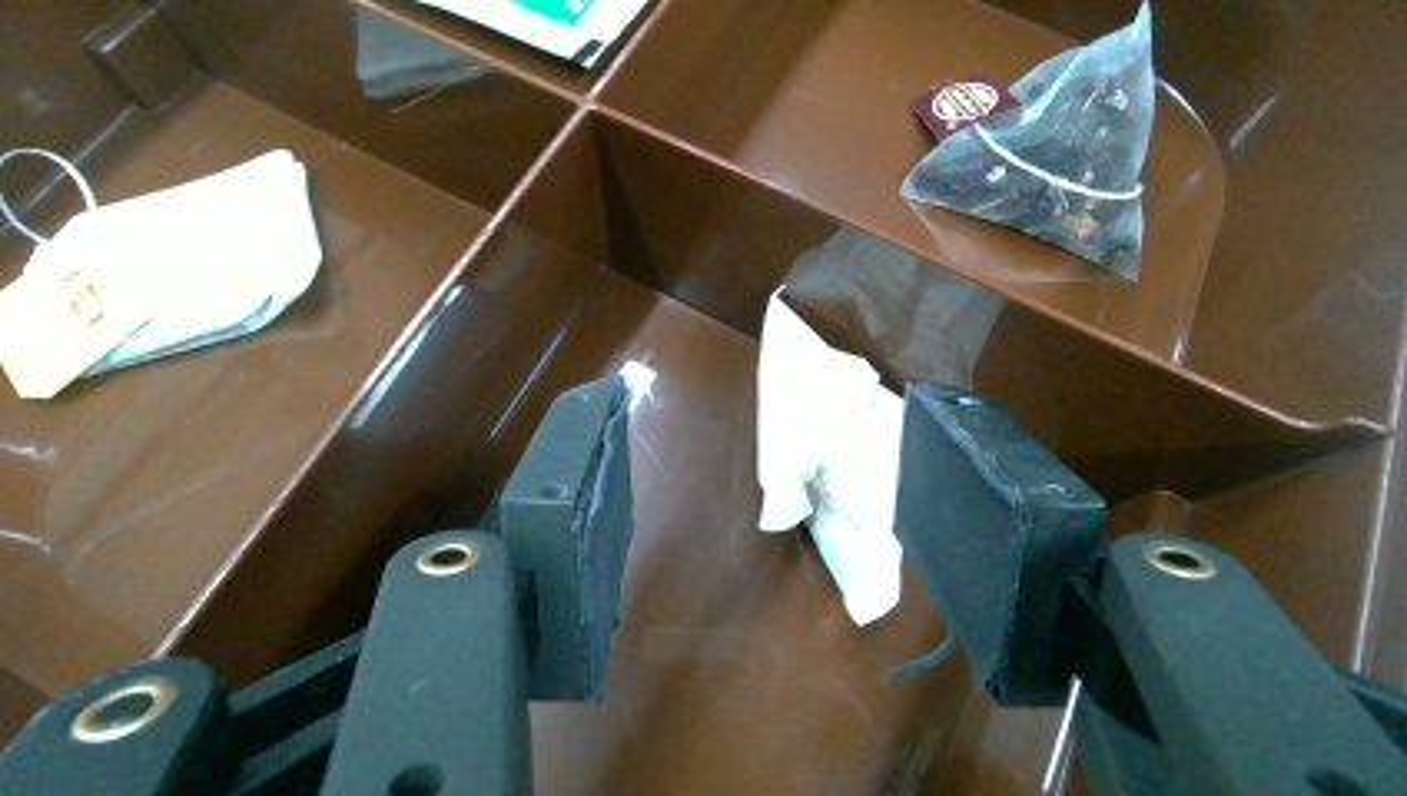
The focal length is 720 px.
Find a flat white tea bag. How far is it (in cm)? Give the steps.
Pixel: (164, 276)
Edges: (21, 275), (316, 275)
Size in the image = 316 - 21 = 295 px
Actual size ≈ 6.0 cm
Depth = focal length × actual size / size in the image = 720 × 6.0 / 295 = 14.6 cm
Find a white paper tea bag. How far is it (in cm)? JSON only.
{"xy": [821, 449], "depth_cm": 12.6}
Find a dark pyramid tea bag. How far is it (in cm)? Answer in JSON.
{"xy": [1046, 157], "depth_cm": 15.2}
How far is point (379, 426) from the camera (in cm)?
10.4
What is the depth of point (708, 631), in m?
0.134
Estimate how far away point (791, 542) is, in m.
0.140
